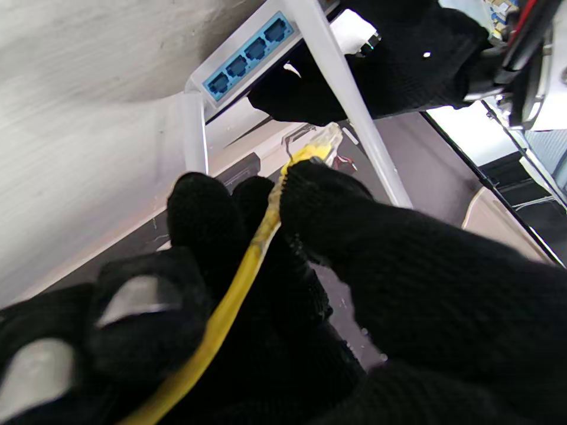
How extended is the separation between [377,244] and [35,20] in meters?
0.153

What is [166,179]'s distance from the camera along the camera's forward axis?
476 mm

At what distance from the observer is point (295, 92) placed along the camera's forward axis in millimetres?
226

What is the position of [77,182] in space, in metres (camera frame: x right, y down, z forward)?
(-0.177, -0.026, 0.266)

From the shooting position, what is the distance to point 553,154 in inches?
62.12

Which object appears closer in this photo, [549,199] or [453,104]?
[453,104]

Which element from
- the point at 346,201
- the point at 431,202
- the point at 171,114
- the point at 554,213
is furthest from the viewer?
the point at 554,213

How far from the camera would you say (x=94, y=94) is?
0.187 metres

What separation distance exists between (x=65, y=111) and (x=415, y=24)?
192 millimetres

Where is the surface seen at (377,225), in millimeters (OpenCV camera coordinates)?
(20, 3, 69)

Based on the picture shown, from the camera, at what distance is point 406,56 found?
0.173 m

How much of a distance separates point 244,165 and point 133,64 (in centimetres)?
48.9

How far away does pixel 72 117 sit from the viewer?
0.620ft

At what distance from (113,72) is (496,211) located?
3.813ft

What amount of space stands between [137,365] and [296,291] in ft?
0.219

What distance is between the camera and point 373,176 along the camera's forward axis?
0.846 meters

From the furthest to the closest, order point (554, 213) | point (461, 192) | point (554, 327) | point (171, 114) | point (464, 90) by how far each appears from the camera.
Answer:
point (554, 213) > point (461, 192) > point (171, 114) > point (464, 90) > point (554, 327)

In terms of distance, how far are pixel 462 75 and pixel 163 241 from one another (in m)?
0.502

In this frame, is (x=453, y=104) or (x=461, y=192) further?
(x=461, y=192)

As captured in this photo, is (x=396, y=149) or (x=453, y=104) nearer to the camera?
(x=453, y=104)

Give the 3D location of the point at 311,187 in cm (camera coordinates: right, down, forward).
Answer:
(0.7, -0.7, 8.7)

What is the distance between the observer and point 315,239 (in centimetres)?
8.1

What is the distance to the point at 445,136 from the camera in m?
1.063
